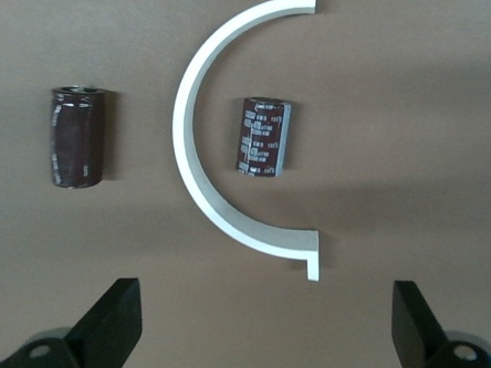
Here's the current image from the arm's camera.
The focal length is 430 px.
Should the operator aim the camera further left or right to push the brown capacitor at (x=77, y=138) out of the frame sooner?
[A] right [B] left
[A]
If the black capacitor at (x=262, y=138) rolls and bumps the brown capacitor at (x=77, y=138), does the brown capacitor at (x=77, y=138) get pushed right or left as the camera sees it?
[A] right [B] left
[B]
